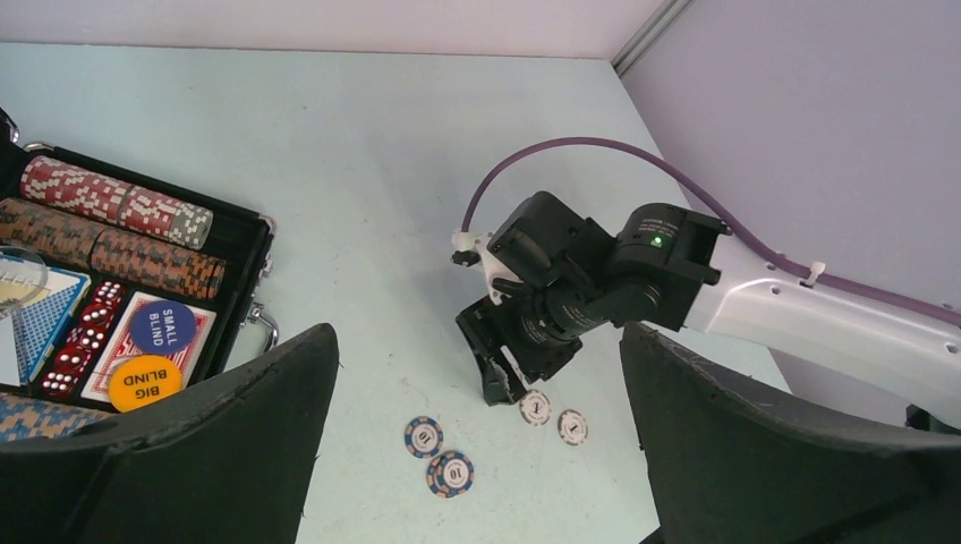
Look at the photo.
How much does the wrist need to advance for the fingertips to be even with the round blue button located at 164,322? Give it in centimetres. 14.6
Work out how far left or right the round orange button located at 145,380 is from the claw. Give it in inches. left: 10.5
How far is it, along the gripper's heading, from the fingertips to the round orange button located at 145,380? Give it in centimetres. 9.8
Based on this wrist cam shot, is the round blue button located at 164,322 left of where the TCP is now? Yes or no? Yes
